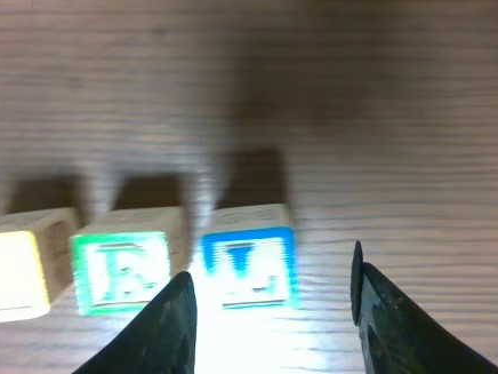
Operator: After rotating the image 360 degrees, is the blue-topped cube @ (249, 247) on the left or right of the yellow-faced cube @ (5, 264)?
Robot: right
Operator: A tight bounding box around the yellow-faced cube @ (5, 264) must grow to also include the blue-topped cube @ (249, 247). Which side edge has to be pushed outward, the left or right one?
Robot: right
